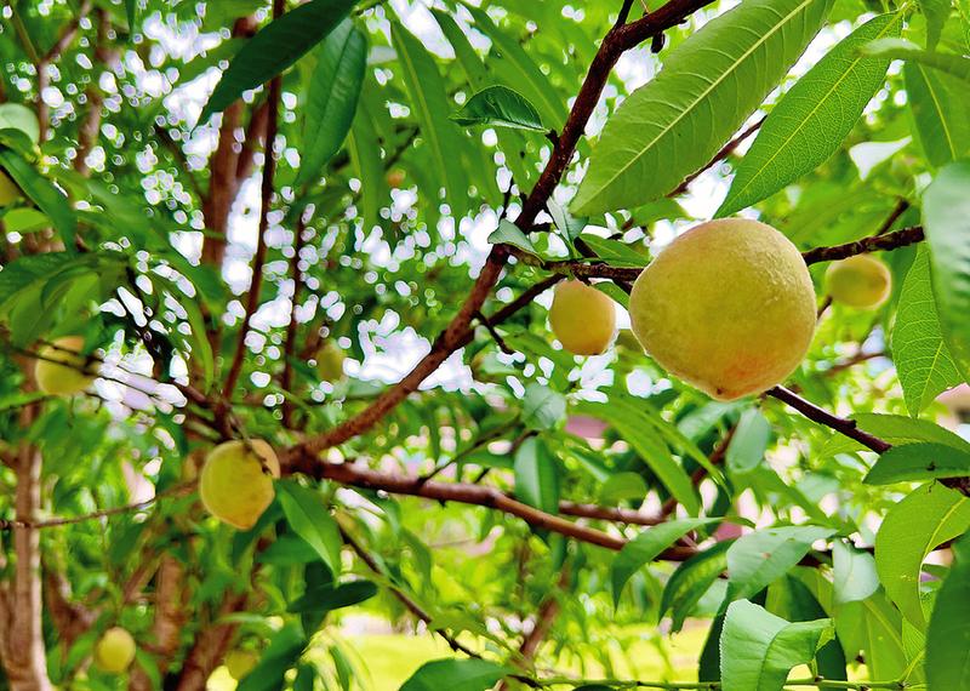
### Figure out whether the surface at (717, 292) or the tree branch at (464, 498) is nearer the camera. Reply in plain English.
The surface at (717, 292) is nearer.

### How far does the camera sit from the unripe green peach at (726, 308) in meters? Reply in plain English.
It's roughly 0.324m from the lens.

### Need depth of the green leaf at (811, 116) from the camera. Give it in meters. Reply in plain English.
Depth: 0.321m.

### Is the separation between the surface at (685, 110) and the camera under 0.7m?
yes

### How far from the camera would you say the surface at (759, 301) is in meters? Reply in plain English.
Close to 0.324m.

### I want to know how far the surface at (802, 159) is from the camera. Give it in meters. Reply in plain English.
I'd say 0.326m.

